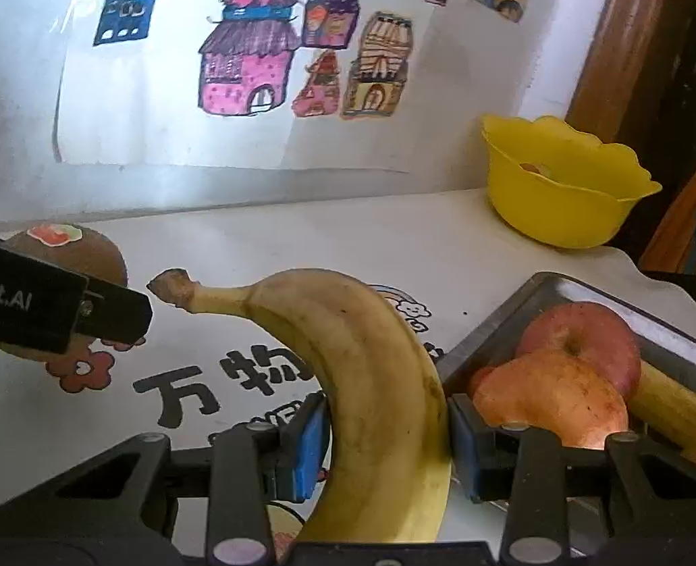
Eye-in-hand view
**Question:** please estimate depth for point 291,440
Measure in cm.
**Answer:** About 10.1 cm.

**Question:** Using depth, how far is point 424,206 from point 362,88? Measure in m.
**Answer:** Close to 0.152 m.

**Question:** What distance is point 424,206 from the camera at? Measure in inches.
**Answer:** That's 20.5 in.

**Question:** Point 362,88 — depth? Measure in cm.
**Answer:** I'd say 41.9 cm.

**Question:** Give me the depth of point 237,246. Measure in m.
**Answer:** Point 237,246 sits about 0.334 m away.

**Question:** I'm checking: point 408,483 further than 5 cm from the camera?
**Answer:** Yes

